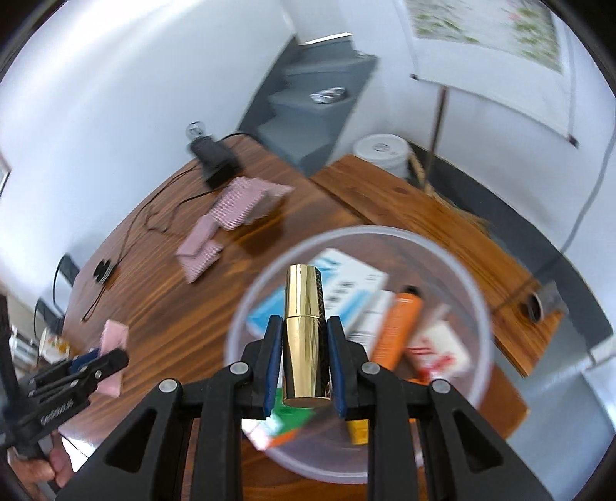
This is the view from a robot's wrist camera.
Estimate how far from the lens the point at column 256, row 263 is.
30.5 cm or so.
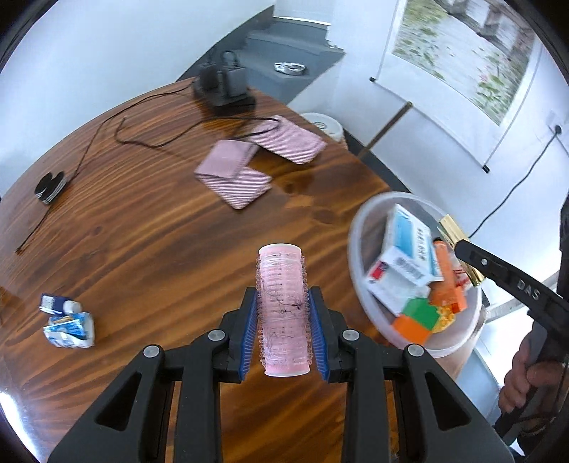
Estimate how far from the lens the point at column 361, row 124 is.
118.5 cm or so.
